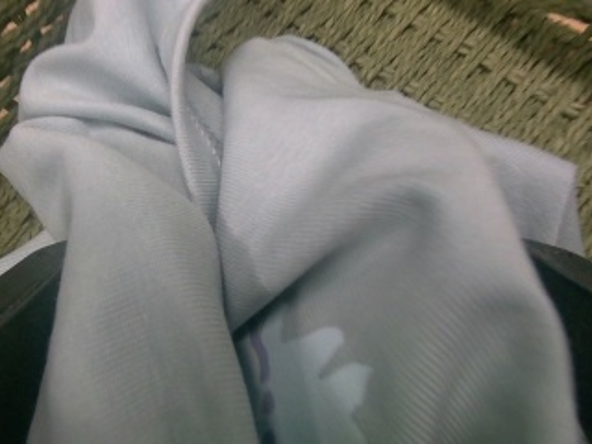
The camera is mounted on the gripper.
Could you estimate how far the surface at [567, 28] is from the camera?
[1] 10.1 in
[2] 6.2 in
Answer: [2] 6.2 in
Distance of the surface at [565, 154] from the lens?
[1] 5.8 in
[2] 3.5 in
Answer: [1] 5.8 in
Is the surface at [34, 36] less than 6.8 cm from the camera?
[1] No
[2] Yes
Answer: [1] No
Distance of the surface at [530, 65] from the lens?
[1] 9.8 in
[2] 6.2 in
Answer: [2] 6.2 in
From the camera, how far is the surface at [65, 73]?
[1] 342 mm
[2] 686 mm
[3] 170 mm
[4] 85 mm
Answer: [4] 85 mm
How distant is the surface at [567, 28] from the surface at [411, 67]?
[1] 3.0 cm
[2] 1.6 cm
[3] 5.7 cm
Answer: [3] 5.7 cm
